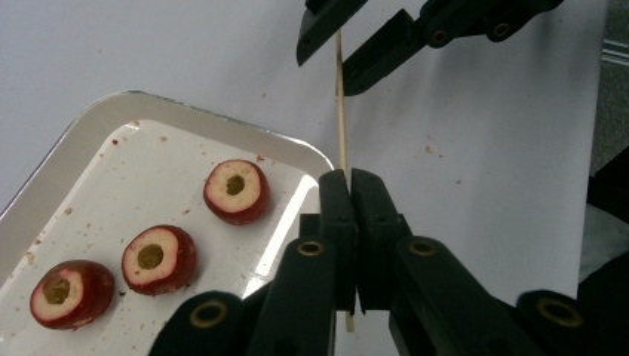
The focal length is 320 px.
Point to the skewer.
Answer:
(341, 111)

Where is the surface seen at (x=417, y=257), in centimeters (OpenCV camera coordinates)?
(2.1, 1.6, 6.6)

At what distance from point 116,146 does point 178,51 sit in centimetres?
7.7

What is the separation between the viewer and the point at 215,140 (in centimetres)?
18.1

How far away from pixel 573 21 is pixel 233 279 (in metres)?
0.259

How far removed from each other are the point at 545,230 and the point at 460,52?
11.6 centimetres

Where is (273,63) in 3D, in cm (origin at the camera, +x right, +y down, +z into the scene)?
(-2.6, -7.4, 20.6)

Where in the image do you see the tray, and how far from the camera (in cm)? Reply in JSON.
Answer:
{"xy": [95, 120], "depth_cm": 17.8}

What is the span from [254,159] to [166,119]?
5.8 centimetres

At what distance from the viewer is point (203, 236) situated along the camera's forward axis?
16.1 centimetres

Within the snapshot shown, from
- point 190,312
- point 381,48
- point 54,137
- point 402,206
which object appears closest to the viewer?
point 190,312

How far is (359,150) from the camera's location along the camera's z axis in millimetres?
179

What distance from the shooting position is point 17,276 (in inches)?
6.19

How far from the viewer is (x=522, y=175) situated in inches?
6.61

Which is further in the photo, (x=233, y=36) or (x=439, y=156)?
(x=233, y=36)

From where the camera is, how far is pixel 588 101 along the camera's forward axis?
18.3 cm

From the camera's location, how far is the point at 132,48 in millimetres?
216

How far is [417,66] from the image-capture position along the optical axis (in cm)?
19.9

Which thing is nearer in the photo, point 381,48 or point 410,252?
point 410,252
